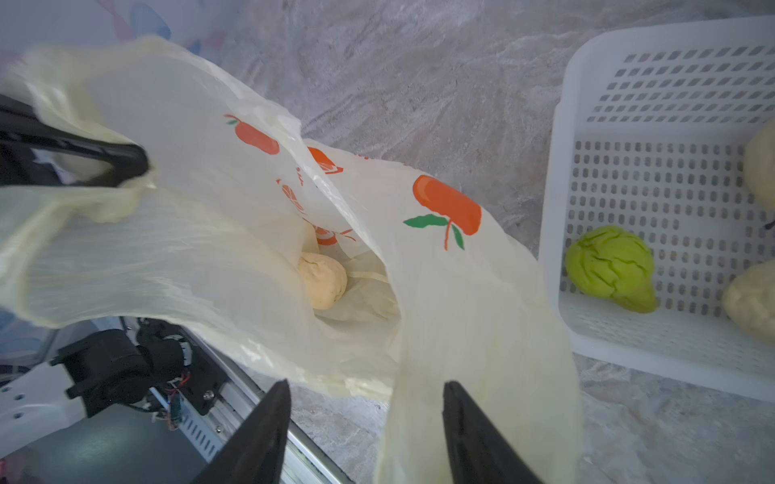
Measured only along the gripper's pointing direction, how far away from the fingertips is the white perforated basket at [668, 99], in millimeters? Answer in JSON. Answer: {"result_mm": 245}
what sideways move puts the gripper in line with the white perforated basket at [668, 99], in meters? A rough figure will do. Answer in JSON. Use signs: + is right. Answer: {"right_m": 0.30}
